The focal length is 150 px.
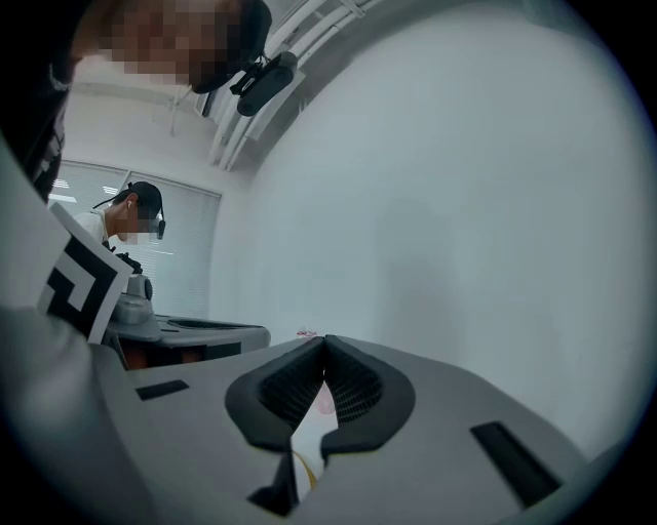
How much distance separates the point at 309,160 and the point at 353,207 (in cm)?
48.8

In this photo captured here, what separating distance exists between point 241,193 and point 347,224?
1.775 meters

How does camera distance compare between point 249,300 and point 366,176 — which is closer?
point 366,176

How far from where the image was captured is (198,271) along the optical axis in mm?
1216

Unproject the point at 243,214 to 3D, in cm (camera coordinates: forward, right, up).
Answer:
(163.0, -93.7, 52.5)

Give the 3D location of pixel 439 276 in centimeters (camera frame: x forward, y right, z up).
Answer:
(29.5, 25.3, -3.5)

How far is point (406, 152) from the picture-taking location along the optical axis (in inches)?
14.76

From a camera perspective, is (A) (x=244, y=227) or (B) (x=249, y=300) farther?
(A) (x=244, y=227)

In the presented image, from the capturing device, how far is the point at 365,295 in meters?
0.426

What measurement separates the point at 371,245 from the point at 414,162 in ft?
0.890

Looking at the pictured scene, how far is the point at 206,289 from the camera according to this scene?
4.028 ft

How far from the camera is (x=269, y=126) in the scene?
4.876 ft

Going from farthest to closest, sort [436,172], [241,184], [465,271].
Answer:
[241,184]
[436,172]
[465,271]

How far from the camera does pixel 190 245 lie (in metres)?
1.211

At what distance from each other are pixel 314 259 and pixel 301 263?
8.7 centimetres

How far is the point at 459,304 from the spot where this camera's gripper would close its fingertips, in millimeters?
326

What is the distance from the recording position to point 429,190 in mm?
326

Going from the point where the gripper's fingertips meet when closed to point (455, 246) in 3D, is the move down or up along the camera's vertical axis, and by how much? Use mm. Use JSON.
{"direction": "up", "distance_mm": 83}

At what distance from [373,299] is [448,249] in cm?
22.6

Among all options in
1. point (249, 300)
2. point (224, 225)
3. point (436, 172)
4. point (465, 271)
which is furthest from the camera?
point (224, 225)

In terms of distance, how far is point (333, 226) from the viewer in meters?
0.556

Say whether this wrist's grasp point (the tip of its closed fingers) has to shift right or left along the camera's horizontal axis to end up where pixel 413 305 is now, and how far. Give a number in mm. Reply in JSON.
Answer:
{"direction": "right", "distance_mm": 215}

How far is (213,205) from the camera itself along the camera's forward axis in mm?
1447

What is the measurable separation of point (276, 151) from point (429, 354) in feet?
5.596

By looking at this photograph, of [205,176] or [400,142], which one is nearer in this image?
[400,142]

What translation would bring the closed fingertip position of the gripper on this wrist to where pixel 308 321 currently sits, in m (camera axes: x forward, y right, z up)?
(0.477, -0.059, -0.188)

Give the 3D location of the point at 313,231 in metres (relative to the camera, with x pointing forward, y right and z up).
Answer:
(0.634, -0.048, 0.121)
